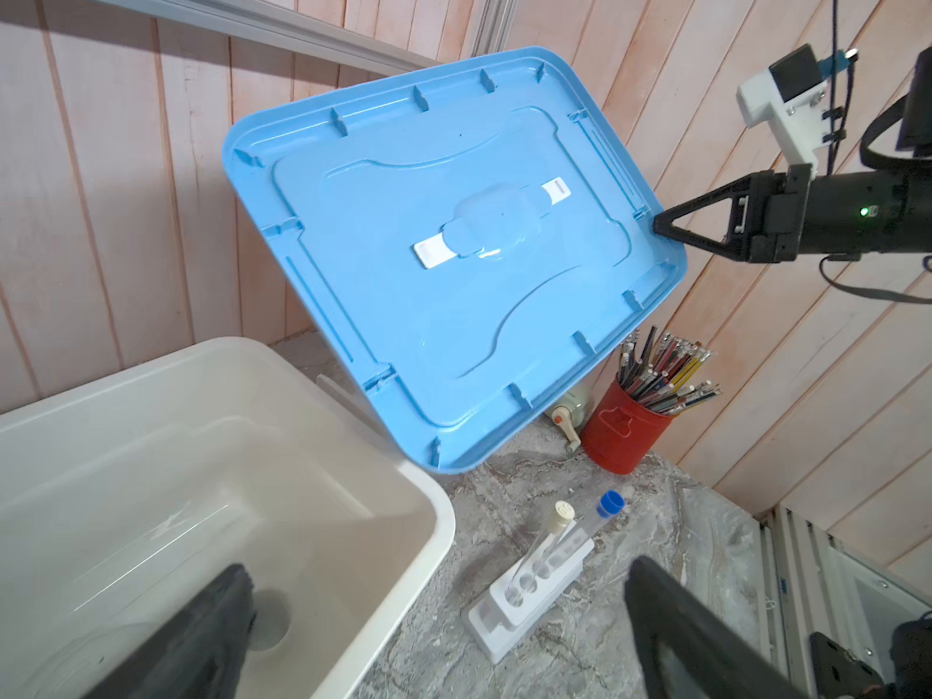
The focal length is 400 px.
<question>Can you say whether moving the gripper left would take it toward the blue lid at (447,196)? Answer in JSON.</question>
<answer>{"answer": false}</answer>
<question>Answer right or left: where is the white bin at (60,519) relative to the blue lid in the photo? Answer in JSON.</question>
<answer>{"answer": "left"}</answer>
<question>Answer down or up: on screen, which way is the white bin at (60,519) from the blue lid? Answer in JSON.</question>
<answer>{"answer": "down"}</answer>
<question>Would moving the gripper ahead by 9 cm leave its fingertips short of the white bin at (60,519)? Answer in JSON.</question>
<answer>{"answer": true}</answer>
<question>Is it true that advancing the gripper 40 cm would make its fingertips overshoot the blue lid? Answer in JSON.</question>
<answer>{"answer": true}</answer>
